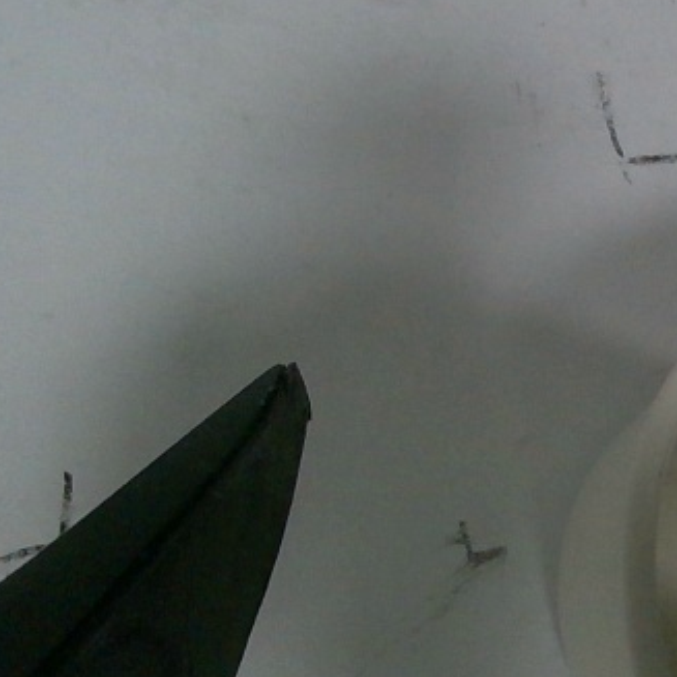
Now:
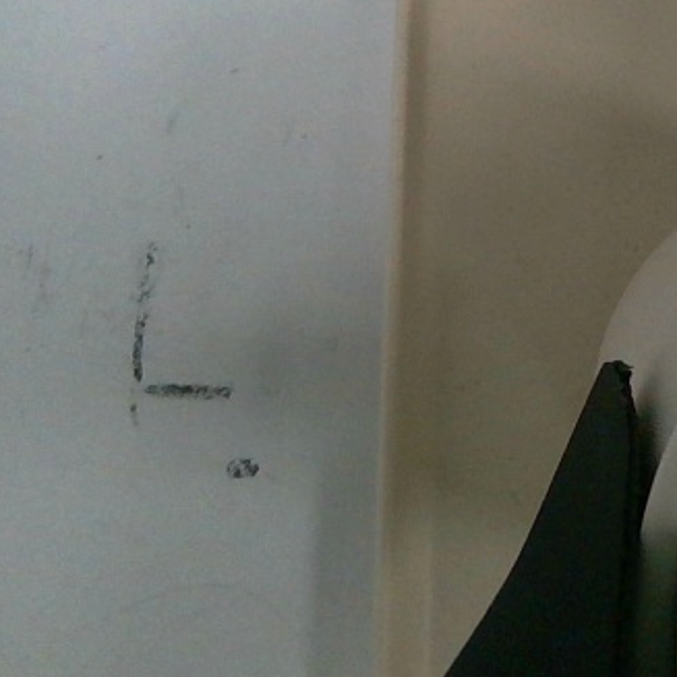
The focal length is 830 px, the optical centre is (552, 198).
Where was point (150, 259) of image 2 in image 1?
[601, 82]
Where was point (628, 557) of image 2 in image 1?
on the gripper
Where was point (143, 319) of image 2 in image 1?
[610, 119]
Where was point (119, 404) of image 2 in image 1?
[614, 172]
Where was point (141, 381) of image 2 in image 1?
[624, 156]
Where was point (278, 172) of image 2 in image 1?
[666, 23]
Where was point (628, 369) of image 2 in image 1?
on the gripper
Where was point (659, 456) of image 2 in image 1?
on the gripper
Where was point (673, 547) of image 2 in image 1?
on the gripper
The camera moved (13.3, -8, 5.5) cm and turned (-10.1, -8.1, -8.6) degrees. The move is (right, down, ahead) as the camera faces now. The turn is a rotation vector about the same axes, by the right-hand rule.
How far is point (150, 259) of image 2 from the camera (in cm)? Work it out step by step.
Same point in image 1: (601, 82)
Lens distortion: small
Corrected for the turn = (601, 82) rotated by (10.1, 8.1, 8.6) degrees = (754, -58)
Parallax in x = 754 - 150 = 604 px
Pixels from centre = 754 - 552 = 202 px
Depth = (focal length * move right - pixels from centre * move ahead) / parallax = (830 * 13.3 - 202 * 5.5) / 604 = (11039 - 1111) / 604 = 9928 / 604 = 16.4 cm
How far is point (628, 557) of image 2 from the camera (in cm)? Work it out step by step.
Same point in image 1: it moves with the camera, so can't triangulate
Estimated depth ~ 6.9 cm
